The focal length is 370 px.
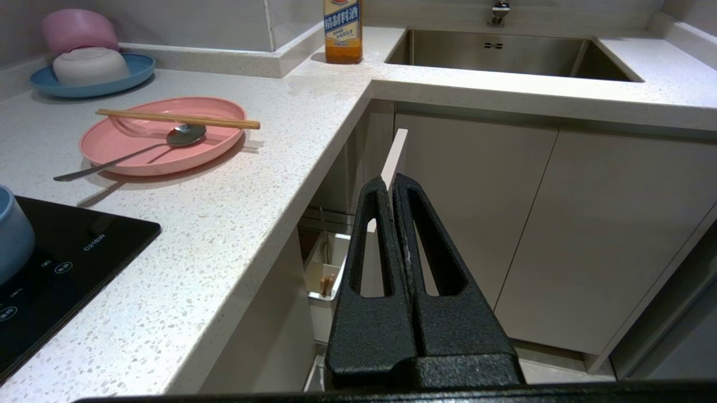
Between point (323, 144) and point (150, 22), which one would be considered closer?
point (323, 144)

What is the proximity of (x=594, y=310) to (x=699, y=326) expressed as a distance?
204 millimetres

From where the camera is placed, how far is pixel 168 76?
2.363 ft

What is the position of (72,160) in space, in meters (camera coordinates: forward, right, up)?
(0.464, -0.361, 0.056)

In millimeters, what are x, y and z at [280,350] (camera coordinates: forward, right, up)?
(508, -105, -203)

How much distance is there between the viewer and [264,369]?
461 mm

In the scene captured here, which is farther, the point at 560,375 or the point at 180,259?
the point at 560,375

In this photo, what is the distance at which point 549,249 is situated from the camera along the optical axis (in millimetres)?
860

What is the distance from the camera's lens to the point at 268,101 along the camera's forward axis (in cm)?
61.7

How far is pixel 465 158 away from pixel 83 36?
75.4cm

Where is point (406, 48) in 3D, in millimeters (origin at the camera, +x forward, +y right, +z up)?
(1062, 149, 456)

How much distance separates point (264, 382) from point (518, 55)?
3.337 feet

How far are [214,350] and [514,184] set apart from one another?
0.692 metres

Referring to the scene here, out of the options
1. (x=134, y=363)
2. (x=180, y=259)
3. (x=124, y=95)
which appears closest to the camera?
(x=134, y=363)

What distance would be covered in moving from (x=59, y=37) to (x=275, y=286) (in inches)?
23.56

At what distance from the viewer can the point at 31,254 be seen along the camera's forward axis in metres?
0.323

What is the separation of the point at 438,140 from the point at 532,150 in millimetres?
189

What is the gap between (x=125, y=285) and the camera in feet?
0.993

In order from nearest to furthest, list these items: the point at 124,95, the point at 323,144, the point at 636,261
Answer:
the point at 323,144 < the point at 124,95 < the point at 636,261

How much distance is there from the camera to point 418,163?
0.810 m

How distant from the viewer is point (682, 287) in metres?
0.803

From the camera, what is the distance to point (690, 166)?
2.191ft

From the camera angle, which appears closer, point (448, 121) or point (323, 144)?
point (323, 144)
